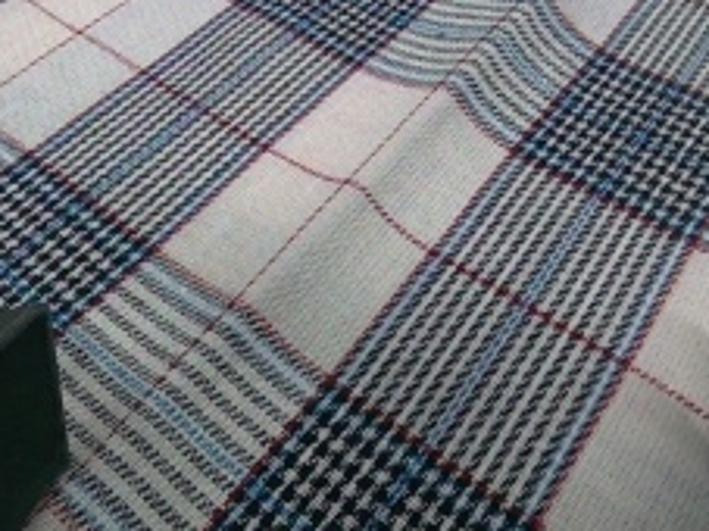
Operator: How far apart are the point at [548, 363] and the point at [245, 363] in real space, point to point, in centimetres? No need to be exact. Format: JSON
Robot: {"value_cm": 5}
Operator: Is the point at [85, 89] or the point at [707, 298] the nearer one? Format: JSON
Robot: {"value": "point at [707, 298]"}
Operator: how far the point at [85, 89] from the point at [557, 170]
(in centimetres) No need to be exact. Format: JSON
Robot: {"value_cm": 9}
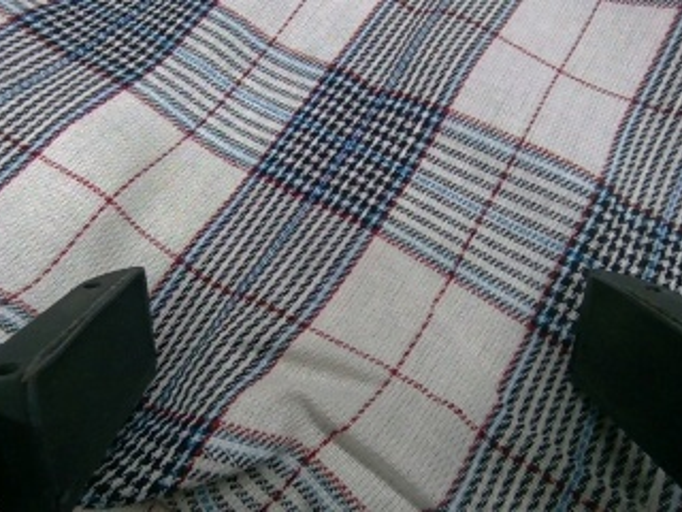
Operator: How far apart are the point at [226, 195] and the point at [499, 165] in real space, point to point, in centimetres? No need to be exact. Format: JSON
Robot: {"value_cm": 9}
Operator: Is the point at [226, 195] or the point at [634, 455] the nearer one? Format: JSON
Robot: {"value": "point at [634, 455]"}
Operator: how far the point at [365, 225] from the point at [634, 455]
(in centimetres) No need to be exact. Format: JSON
Robot: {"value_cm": 8}
